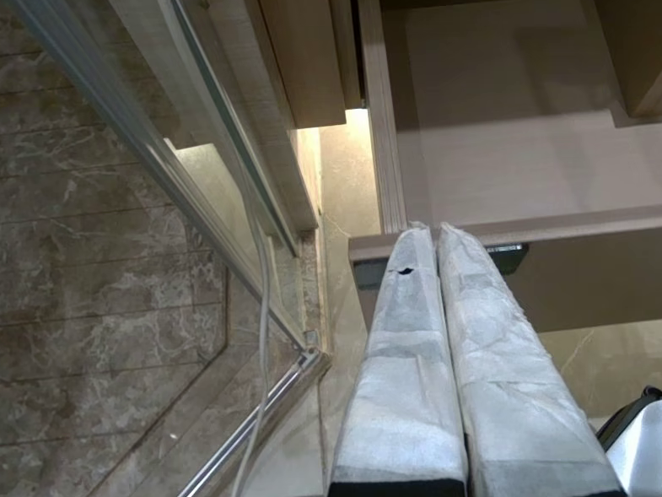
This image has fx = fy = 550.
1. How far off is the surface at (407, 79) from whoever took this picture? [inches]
23
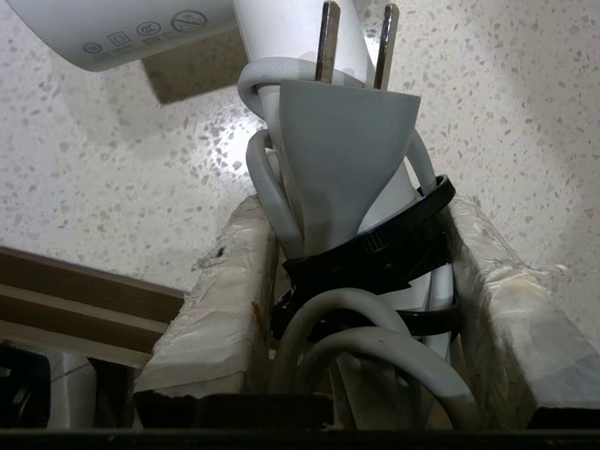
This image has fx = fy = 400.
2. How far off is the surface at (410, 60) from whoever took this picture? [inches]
8
